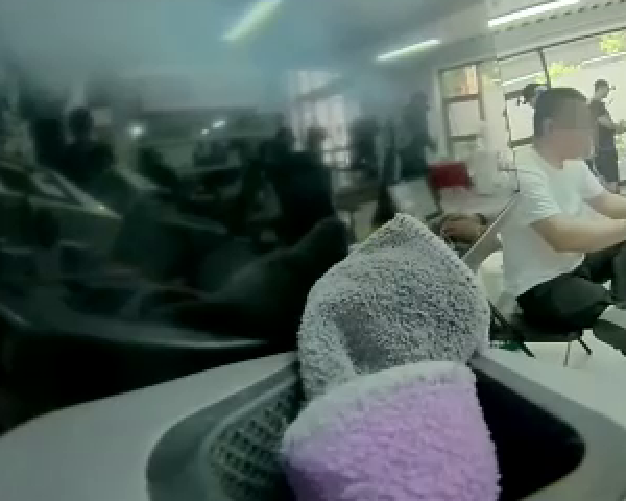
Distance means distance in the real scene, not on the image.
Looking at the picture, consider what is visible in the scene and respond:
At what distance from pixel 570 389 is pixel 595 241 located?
104.2 cm

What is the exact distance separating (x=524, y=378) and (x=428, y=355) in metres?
0.031

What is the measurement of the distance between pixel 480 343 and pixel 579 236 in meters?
1.015

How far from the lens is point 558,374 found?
0.252 feet

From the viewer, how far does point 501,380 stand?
8.3 cm

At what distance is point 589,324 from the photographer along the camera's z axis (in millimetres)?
839

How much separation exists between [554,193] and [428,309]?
112.3cm

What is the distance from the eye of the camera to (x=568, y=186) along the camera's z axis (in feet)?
2.910

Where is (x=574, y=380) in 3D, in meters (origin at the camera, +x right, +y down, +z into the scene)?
(0.073, 0.042, 0.070)

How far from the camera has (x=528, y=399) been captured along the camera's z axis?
0.071m

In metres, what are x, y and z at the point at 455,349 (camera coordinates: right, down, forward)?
(0.044, 0.033, 0.094)

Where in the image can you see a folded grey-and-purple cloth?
(389, 483)

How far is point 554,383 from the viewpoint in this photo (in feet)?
0.240

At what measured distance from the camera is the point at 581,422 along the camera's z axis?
55mm

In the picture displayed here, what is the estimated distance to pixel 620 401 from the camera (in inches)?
2.09
